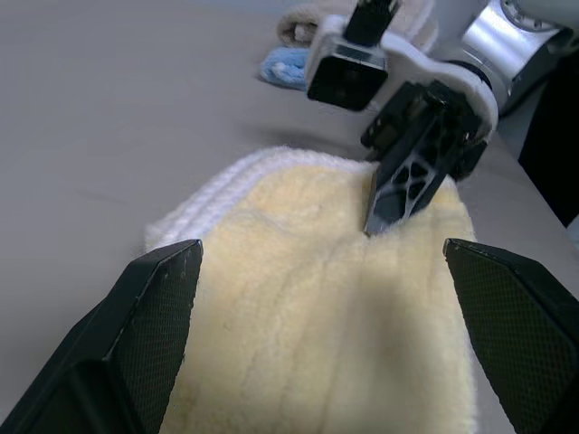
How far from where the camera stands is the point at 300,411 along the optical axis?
0.327 ft

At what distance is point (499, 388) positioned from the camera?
7.7 centimetres

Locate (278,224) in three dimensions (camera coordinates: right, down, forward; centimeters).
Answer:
(-0.5, 0.2, 13.7)

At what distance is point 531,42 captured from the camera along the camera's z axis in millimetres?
216

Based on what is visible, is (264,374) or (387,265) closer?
(264,374)

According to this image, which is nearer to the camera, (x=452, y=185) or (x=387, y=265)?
(x=387, y=265)

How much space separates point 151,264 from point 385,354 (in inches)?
3.07

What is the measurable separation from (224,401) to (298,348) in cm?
2.6

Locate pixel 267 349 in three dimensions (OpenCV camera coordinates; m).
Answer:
(-0.007, 0.039, 0.105)

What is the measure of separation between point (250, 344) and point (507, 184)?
10.24 inches

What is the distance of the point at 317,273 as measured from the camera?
0.13m

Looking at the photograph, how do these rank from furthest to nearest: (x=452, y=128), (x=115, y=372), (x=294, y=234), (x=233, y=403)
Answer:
(x=452, y=128) → (x=294, y=234) → (x=233, y=403) → (x=115, y=372)

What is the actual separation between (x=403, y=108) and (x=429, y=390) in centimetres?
13.9

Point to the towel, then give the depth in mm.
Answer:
(308, 326), 112 mm

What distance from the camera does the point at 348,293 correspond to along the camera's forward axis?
0.408 feet

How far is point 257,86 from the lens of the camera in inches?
14.71

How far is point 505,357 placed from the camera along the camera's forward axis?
7.5 centimetres

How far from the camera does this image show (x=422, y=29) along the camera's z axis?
34.3 cm
